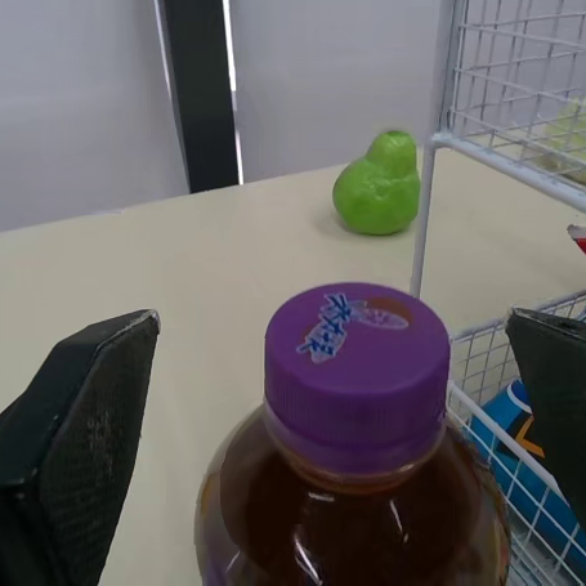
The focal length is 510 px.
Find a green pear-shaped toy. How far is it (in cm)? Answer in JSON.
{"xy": [376, 187], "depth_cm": 40.8}
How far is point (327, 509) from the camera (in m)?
0.078
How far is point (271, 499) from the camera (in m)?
0.083
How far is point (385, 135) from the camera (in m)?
0.403
